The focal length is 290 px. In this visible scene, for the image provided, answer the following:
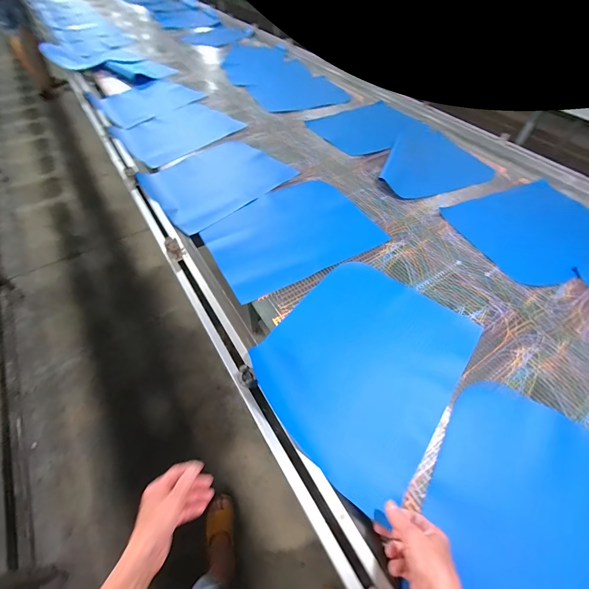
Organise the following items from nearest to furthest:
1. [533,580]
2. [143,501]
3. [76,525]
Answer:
[143,501]
[533,580]
[76,525]

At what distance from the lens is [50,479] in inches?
41.46

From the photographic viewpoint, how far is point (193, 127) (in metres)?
1.137

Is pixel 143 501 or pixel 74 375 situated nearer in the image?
pixel 143 501

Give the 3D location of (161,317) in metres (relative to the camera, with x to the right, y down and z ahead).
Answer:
(-0.666, 0.114, 1.467)

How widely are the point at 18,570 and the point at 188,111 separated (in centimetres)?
160.2

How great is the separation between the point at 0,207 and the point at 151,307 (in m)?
1.209

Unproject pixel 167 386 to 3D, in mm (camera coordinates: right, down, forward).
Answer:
(-552, 401, 1269)

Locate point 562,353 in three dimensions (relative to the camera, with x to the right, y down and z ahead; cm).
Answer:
(56.0, 12.3, 61.1)

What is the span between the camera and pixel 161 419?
1.205 metres

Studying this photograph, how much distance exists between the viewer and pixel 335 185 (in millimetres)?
946

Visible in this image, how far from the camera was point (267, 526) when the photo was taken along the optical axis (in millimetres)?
1051

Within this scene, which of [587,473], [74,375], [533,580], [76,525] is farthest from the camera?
[74,375]

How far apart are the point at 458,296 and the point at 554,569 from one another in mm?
540

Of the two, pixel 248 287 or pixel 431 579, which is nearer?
pixel 431 579

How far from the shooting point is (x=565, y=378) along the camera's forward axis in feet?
1.905

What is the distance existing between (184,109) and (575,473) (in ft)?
5.158

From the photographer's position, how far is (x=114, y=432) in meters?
1.176

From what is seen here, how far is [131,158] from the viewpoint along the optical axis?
0.968m

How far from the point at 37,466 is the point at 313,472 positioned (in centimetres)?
121.5

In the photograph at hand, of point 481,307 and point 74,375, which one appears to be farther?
point 74,375

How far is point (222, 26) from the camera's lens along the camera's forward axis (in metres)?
1.807

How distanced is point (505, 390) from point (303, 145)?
0.966m
